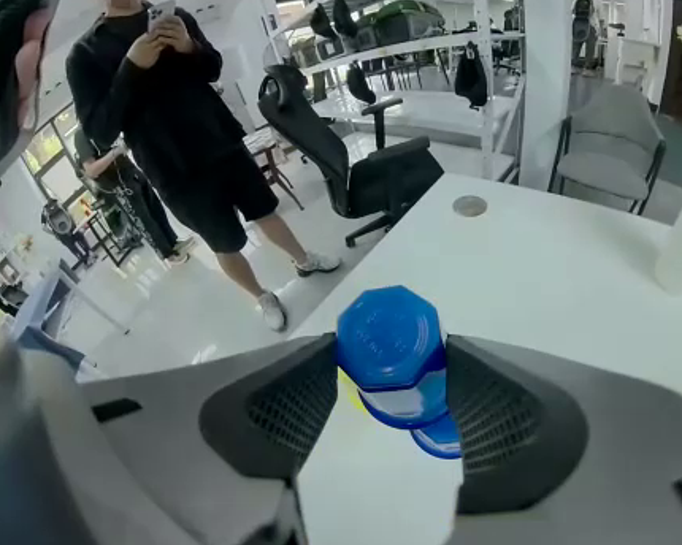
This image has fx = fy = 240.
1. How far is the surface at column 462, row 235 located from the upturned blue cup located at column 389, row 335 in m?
Roughly 0.266 m in a straight line.
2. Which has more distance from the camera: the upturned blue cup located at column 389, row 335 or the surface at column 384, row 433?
That would be the surface at column 384, row 433.
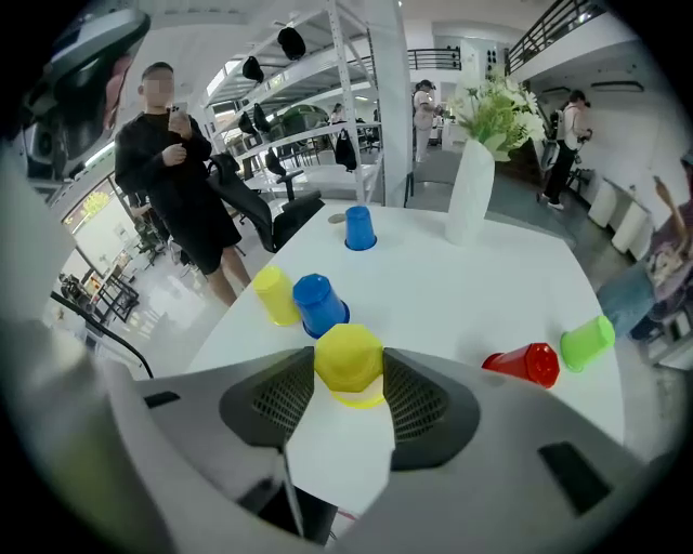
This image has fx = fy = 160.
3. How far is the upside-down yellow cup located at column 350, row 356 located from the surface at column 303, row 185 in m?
Roughly 1.548 m in a straight line.
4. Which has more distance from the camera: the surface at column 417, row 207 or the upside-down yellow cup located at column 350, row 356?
That would be the surface at column 417, row 207.
